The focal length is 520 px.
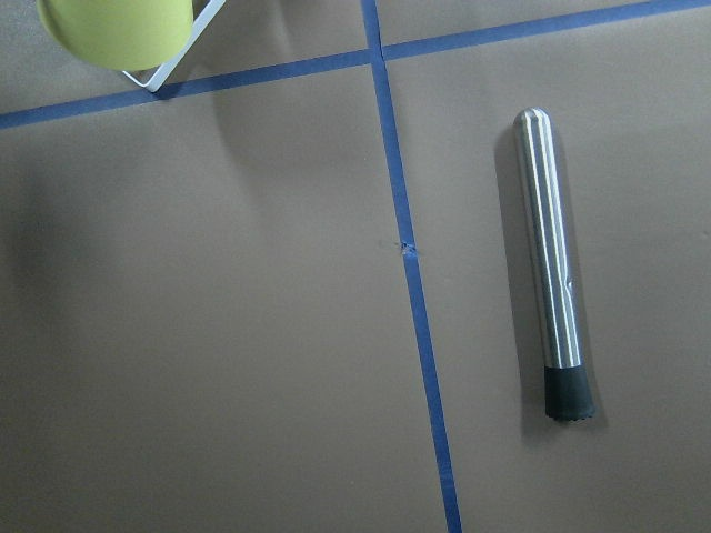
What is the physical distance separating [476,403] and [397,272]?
0.109m

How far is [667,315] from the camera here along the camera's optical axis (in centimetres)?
36.3

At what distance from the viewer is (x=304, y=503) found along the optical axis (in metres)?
0.371

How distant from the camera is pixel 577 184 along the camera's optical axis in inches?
14.05

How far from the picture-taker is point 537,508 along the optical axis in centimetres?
37.2

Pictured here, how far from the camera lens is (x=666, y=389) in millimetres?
367

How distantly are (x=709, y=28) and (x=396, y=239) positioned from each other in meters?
0.258

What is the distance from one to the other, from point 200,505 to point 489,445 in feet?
0.693

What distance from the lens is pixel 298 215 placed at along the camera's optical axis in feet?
1.172

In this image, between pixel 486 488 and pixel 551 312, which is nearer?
pixel 551 312

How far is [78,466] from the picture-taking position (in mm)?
368

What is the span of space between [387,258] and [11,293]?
10.37 inches

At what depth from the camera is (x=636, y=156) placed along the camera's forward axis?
1.166 feet

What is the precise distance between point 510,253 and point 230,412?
226mm

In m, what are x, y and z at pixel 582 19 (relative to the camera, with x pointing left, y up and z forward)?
(-0.154, 0.170, 0.349)

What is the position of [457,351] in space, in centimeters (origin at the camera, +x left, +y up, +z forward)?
(-7.1, -5.8, 36.4)

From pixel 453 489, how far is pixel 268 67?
0.323 meters

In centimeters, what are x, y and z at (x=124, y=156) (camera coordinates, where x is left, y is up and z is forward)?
(15.8, 7.8, 35.4)

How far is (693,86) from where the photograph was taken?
35.2 centimetres
